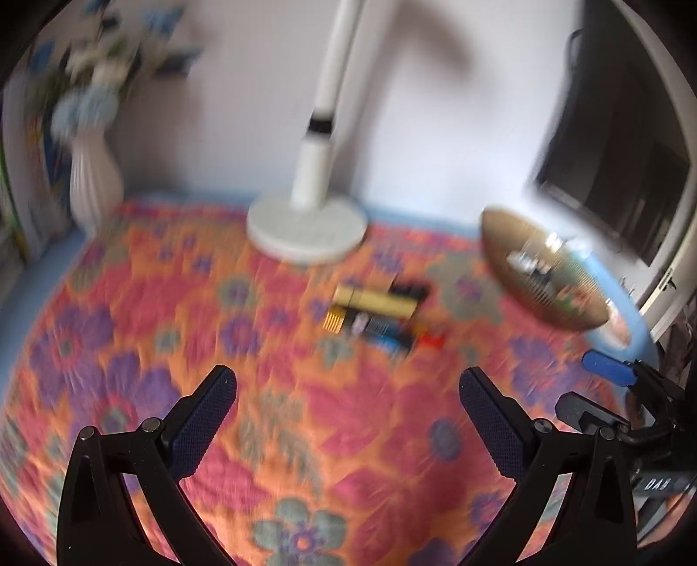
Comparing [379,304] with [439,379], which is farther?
[379,304]

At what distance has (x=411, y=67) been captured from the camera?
0.948 ft

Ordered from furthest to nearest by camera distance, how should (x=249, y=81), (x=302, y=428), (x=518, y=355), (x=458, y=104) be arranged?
1. (x=458, y=104)
2. (x=249, y=81)
3. (x=518, y=355)
4. (x=302, y=428)

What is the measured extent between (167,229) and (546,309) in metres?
0.47

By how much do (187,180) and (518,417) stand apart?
1.656 feet

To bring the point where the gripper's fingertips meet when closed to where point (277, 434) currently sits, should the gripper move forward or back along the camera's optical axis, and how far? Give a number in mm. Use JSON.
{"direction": "forward", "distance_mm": 30}

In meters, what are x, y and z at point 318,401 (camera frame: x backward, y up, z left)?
(-0.186, -0.081, 0.020)

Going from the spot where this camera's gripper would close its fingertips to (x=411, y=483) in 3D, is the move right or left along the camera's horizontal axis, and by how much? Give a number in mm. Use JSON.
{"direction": "right", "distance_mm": 46}

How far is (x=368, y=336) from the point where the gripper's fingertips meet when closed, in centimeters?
10.4

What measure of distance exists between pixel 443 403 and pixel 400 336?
2.78 inches

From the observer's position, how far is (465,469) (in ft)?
0.52

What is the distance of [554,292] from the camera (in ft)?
1.16

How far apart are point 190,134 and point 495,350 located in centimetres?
52.4

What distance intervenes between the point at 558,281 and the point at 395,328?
371 mm

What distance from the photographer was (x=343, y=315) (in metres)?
0.23

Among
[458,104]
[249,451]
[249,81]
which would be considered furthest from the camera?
[458,104]

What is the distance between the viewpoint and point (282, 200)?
360mm

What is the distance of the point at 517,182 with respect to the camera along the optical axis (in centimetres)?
43.3

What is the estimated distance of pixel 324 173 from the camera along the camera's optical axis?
0.33m

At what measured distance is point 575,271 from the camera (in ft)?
1.17

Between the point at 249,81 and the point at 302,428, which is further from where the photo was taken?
the point at 249,81

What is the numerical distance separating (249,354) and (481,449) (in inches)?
8.17

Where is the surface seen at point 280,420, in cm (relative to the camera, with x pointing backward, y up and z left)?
(-16.9, -9.0, 4.6)

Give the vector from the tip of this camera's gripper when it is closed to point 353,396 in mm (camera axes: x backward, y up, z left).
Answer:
(-64, -46, -6)

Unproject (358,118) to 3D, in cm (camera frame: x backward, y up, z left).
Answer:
(-34.9, 26.5, -2.0)

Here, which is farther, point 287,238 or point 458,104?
point 458,104

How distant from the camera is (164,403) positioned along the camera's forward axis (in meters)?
0.15
